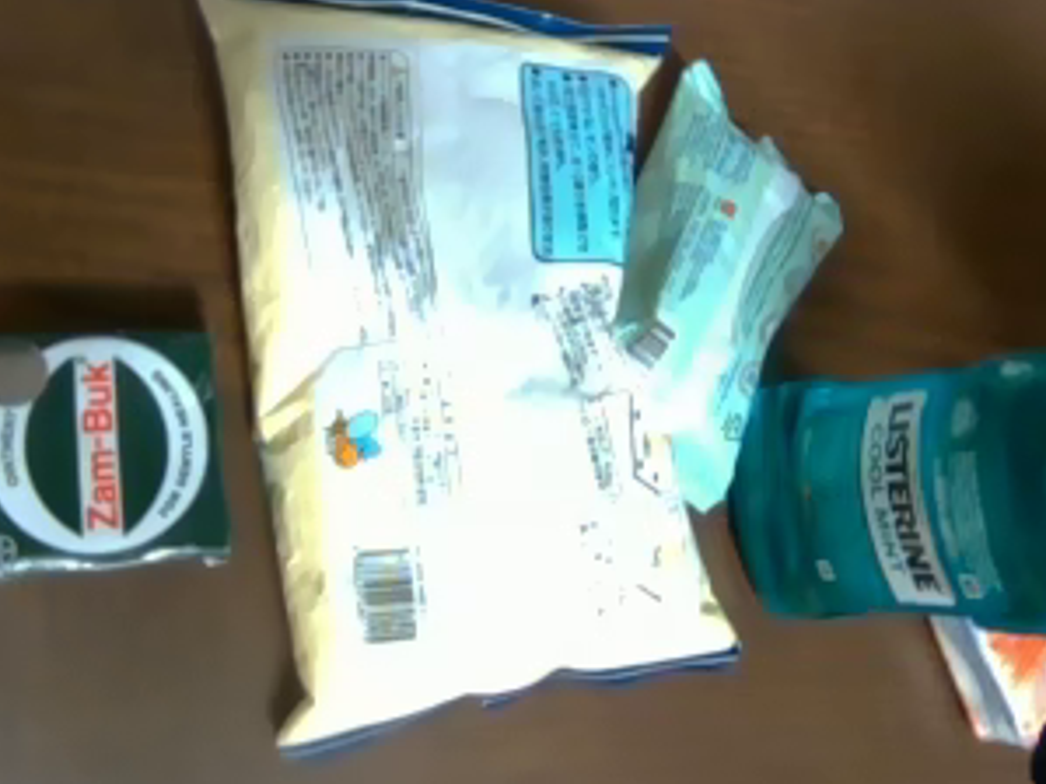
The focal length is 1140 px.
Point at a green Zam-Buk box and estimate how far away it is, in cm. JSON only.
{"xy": [99, 400], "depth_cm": 29.3}
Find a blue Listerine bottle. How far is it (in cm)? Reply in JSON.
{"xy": [970, 491], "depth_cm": 28.9}
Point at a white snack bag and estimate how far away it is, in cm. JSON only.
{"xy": [470, 484], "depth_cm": 30.7}
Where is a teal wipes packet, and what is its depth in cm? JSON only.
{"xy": [736, 229], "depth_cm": 36.1}
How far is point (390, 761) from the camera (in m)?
0.330
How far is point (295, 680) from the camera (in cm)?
32.3
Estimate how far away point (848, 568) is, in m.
0.329
